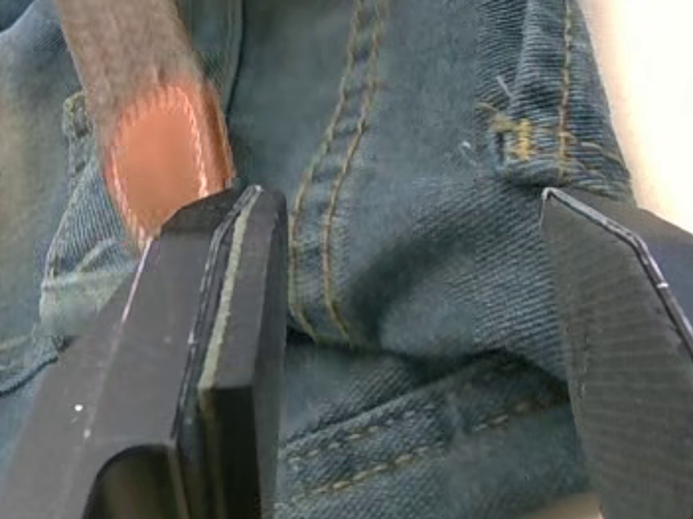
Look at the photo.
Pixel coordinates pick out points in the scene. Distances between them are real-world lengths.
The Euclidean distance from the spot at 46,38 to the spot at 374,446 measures 7.4 inches.
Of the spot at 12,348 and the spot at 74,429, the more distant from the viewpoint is the spot at 12,348.
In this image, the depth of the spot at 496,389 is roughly 5.2 inches.
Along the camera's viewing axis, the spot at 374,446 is 5.5 inches out.
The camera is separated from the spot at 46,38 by 10.0 inches.
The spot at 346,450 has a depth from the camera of 5.6 inches.
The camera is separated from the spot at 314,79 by 7.1 inches.
